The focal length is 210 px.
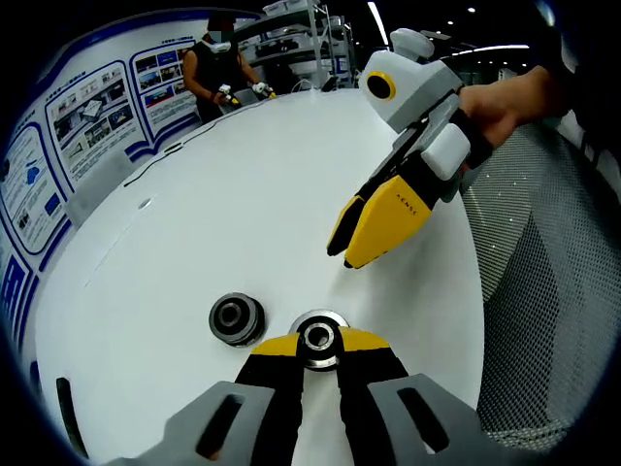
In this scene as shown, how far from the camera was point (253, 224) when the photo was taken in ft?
0.780

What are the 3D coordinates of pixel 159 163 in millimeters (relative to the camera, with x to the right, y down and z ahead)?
(-602, -290, 589)

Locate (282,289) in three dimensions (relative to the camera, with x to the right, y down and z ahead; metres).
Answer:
(-0.028, 0.044, 0.172)

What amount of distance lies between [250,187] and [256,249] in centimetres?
13.4

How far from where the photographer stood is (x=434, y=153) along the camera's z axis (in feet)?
0.272

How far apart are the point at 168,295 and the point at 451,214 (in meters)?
0.341

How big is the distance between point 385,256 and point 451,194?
8.7 cm

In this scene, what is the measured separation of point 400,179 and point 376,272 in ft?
0.329

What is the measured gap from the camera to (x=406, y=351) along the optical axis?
12.0cm

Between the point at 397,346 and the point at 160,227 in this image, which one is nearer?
the point at 397,346

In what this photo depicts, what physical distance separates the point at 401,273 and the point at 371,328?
0.188 feet

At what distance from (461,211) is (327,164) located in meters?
0.215

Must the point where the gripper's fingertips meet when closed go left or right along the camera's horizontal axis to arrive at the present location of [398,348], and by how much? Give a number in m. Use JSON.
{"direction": "right", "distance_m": 0.056}

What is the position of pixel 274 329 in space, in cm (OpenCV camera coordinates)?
(-3.2, 7.1, 14.7)

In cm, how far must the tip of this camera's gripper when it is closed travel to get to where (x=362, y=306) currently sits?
5.0

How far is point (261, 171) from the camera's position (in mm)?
336

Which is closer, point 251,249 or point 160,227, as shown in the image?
point 251,249

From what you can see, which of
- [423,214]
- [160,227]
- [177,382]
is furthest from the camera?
[160,227]

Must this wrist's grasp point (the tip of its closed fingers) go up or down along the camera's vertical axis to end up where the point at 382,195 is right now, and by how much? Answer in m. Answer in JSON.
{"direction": "up", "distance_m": 0.079}

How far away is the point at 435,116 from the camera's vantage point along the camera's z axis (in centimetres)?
9.7

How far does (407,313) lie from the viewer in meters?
0.141

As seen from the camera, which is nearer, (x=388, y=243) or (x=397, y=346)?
(x=388, y=243)

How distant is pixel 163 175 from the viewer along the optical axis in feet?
1.525

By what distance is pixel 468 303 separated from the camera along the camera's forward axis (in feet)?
0.437

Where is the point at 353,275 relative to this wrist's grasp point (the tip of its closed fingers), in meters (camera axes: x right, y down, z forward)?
(0.030, -0.027, 0.058)

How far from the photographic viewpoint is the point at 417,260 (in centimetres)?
17.3

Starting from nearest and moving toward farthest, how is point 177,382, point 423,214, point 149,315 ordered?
point 423,214 → point 177,382 → point 149,315
